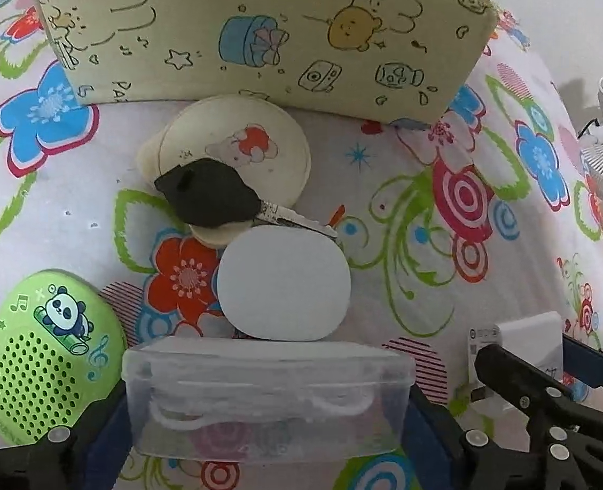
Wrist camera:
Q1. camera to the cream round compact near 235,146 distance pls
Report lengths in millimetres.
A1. 148 mm

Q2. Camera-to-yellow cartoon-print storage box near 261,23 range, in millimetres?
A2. 110 mm

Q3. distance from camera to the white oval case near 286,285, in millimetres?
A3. 128 mm

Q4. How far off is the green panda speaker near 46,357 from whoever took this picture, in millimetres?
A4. 102 mm

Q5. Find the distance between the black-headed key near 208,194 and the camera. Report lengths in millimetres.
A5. 132 mm

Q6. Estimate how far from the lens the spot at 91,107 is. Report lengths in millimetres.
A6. 147 mm

